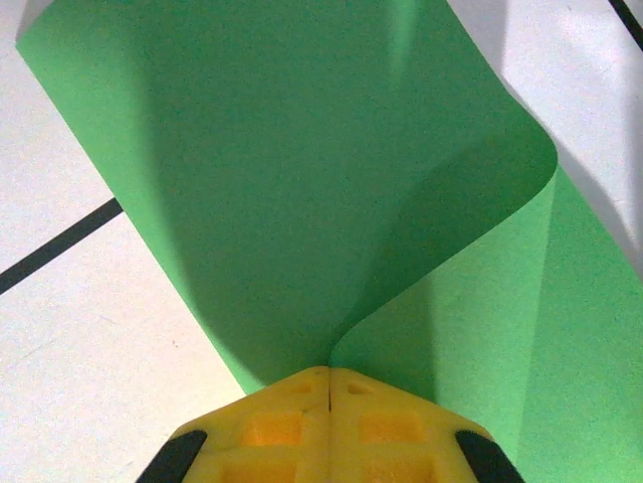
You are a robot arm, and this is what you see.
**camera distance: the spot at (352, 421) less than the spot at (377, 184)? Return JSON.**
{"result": true}

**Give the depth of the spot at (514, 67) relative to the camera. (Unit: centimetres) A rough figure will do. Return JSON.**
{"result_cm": 11}

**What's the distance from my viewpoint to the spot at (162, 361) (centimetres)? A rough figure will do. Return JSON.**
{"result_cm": 9}

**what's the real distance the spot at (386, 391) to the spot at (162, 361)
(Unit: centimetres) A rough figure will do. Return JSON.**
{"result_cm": 5}

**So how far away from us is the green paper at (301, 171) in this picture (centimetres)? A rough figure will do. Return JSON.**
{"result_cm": 10}

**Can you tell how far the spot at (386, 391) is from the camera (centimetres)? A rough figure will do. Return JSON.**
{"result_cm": 8}

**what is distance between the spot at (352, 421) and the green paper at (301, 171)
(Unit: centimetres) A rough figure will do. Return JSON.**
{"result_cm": 6}

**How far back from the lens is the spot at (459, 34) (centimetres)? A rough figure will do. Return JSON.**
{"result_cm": 10}

